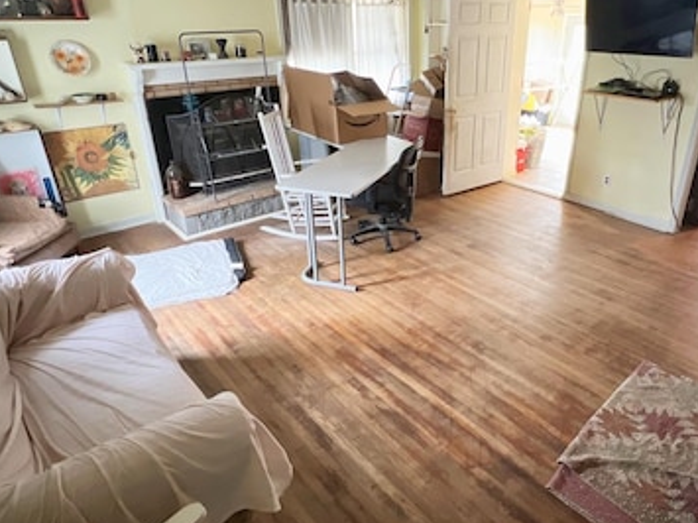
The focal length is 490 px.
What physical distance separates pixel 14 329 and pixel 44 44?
2.54 meters

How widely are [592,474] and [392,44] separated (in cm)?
487

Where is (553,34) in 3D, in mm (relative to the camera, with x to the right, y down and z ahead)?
(3446, -3789, 7618)

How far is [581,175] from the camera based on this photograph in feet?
14.8

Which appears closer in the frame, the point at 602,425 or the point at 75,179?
the point at 602,425

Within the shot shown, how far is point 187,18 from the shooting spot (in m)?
4.29

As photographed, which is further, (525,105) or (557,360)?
(525,105)

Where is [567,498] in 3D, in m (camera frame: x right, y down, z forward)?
(0.91, 0.97, 1.92)

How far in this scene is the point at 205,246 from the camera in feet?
13.8

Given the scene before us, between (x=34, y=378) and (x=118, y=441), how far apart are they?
0.87 metres

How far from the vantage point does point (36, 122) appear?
13.3 feet

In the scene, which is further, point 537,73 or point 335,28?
point 537,73

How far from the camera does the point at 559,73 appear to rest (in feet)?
24.9

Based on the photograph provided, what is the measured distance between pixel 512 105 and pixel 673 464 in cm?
405

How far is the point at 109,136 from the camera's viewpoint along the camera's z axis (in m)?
4.37

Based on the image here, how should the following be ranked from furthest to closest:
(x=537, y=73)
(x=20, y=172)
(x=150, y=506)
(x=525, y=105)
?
1. (x=537, y=73)
2. (x=525, y=105)
3. (x=20, y=172)
4. (x=150, y=506)

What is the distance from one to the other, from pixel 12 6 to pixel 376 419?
3738 millimetres

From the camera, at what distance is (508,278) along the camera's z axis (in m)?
3.50

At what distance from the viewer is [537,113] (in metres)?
6.61

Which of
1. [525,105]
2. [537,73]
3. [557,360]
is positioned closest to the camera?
[557,360]

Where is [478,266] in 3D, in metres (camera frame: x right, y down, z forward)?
(1.04, 0.03, 3.69)

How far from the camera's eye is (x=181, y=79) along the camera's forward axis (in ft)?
14.2

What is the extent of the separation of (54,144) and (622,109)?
15.4ft
